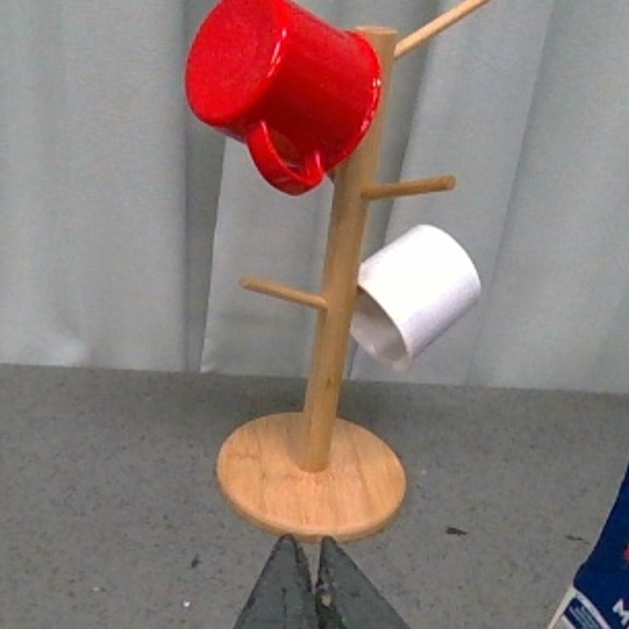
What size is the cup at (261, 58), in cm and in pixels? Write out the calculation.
Physical size ≈ 9.4 cm
Endpoints: (211, 11), (355, 146)
Size in the image = sqrt((355 - 211)^2 + (146 - 11)^2) = 197 px
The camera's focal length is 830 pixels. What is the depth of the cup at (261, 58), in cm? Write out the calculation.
Distance = focal length * physical size / size in the image = 830 * 9.4 / 197 = 39.6 cm
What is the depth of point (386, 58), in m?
0.41
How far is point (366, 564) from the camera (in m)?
0.51
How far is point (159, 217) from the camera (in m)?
0.61
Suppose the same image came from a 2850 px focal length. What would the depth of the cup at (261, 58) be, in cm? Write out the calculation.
Distance = focal length * physical size / size in the image = 2850 * 9.4 / 197 = 136.0 cm
